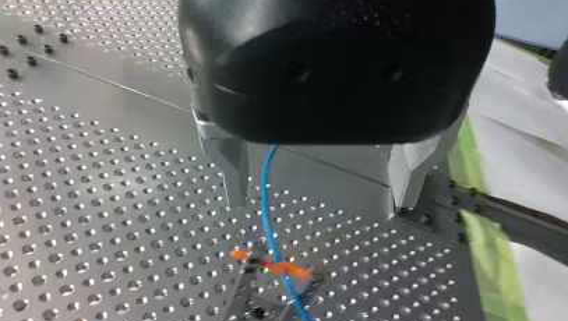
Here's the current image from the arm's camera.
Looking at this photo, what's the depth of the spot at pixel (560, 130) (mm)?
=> Approximately 780mm.
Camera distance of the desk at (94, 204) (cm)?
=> Approximately 36.1cm.
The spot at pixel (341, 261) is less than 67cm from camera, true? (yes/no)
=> Yes.
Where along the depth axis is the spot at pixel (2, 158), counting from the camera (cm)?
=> Approximately 36.6cm.
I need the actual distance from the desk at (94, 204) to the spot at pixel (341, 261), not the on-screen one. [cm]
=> Approximately 22.2cm.
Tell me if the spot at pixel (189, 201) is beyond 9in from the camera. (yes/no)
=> Yes.
